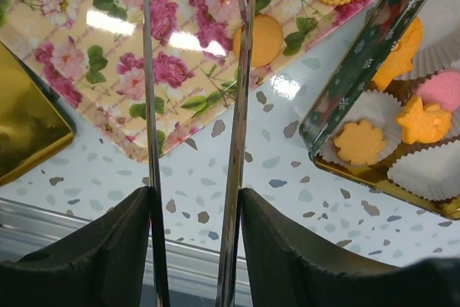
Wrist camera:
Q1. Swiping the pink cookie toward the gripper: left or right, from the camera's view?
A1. left

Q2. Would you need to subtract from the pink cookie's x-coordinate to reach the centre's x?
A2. yes

